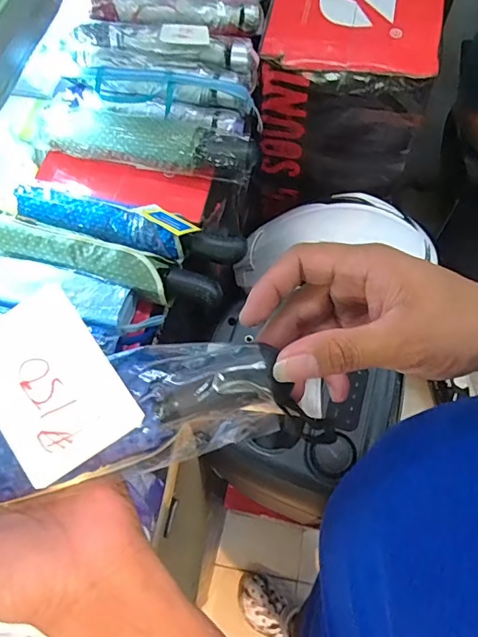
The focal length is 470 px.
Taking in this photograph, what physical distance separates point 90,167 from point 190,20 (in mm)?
253

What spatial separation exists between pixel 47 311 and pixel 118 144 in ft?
1.344

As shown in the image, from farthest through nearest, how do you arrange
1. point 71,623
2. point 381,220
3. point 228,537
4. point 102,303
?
point 228,537, point 381,220, point 102,303, point 71,623

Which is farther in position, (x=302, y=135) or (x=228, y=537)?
(x=228, y=537)

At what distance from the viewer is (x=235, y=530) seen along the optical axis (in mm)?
1226

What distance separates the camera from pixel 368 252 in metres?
0.257

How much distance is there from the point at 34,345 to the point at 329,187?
69.1 cm

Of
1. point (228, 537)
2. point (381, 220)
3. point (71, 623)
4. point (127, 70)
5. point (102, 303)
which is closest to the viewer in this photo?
point (71, 623)

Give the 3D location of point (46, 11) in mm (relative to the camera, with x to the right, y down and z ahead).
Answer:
(-243, -388, 598)

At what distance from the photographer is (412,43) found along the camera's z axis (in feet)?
2.056

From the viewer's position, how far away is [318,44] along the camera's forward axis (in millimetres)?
645

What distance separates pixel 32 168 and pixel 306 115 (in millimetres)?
422

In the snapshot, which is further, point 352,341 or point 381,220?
point 381,220

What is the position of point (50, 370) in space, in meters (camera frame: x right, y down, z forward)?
(-0.096, 0.026, 0.241)

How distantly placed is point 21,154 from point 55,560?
0.652m

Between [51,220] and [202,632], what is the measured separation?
474 millimetres

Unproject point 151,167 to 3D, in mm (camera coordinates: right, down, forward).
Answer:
(-113, -195, 610)

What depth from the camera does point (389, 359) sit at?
0.238 meters

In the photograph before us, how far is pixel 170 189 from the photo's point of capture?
0.633m

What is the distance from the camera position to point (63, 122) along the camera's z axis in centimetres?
61.0

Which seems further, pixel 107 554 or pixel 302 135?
pixel 302 135

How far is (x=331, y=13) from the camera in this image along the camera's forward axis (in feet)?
2.162

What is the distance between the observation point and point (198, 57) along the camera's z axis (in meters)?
0.608
